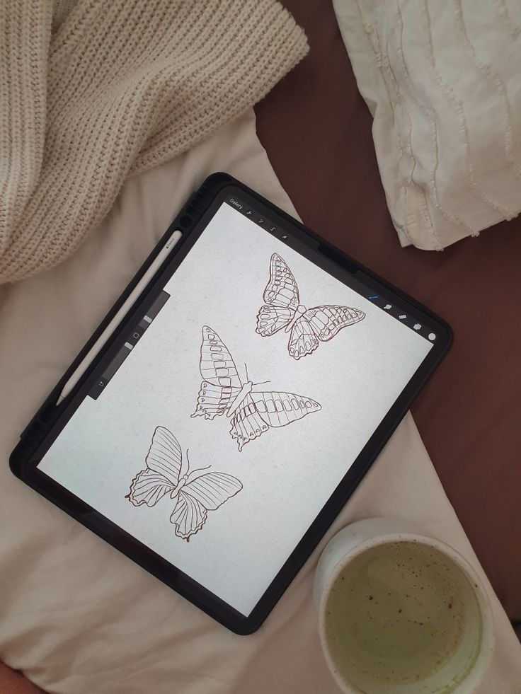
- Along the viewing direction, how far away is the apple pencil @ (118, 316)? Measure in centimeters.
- About 57.4 centimeters.
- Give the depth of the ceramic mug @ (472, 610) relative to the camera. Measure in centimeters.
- The camera is 52.1 centimeters from the ceramic mug @ (472, 610).
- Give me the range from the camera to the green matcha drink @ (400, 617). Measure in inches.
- Somewhere near 21.2 inches.
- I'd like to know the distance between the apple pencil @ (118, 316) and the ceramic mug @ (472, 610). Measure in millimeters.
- Looks like 317 millimeters.
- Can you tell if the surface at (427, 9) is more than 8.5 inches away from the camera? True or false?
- true
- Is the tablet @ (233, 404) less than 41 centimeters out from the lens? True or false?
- false
